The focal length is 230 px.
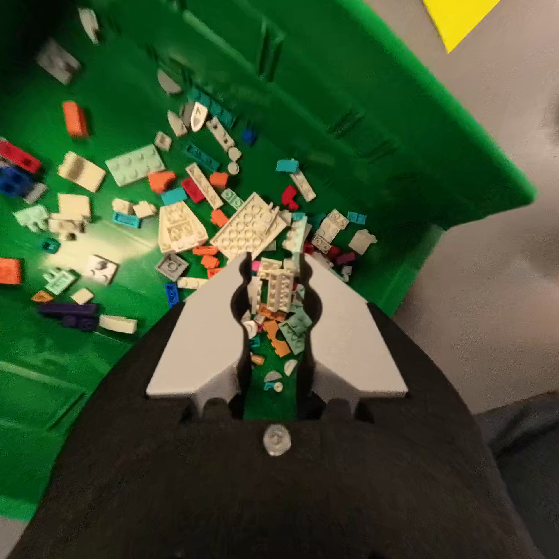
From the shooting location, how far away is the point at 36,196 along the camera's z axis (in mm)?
146

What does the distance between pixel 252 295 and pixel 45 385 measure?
0.121 metres

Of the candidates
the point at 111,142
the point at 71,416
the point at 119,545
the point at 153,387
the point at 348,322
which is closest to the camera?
the point at 119,545

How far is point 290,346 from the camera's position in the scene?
19.9 cm

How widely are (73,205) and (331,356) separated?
0.181 metres

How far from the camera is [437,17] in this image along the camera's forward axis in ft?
0.602

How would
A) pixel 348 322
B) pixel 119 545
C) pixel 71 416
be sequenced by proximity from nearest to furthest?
pixel 119 545, pixel 348 322, pixel 71 416

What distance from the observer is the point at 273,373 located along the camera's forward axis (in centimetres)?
20.2

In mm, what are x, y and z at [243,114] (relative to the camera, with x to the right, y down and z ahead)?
(-24, -109, 155)

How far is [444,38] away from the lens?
0.188 meters

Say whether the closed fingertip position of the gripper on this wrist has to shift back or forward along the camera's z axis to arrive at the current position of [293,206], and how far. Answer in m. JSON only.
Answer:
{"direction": "forward", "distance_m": 0.024}

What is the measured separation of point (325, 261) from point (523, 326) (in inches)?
10.18

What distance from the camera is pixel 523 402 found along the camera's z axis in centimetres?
28.8

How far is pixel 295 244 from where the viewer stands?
172 millimetres

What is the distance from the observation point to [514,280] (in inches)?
9.82

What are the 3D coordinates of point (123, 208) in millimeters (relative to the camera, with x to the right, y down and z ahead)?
(-100, -45, 150)

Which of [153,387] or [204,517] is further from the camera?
[153,387]

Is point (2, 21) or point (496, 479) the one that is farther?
point (2, 21)

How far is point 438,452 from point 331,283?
0.067 metres

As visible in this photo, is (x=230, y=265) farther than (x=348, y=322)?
Yes

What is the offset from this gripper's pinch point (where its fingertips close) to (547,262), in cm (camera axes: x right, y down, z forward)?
(29.0, -0.4, 10.2)

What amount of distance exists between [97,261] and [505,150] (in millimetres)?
355

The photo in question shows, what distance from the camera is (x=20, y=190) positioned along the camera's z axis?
0.140m

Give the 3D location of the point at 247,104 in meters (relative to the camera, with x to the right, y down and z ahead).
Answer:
(-0.020, -0.108, 0.145)

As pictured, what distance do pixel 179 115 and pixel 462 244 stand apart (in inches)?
10.46

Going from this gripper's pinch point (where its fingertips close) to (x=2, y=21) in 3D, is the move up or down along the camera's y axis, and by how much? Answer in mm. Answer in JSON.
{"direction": "up", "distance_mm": 121}

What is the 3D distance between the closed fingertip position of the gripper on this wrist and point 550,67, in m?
0.307
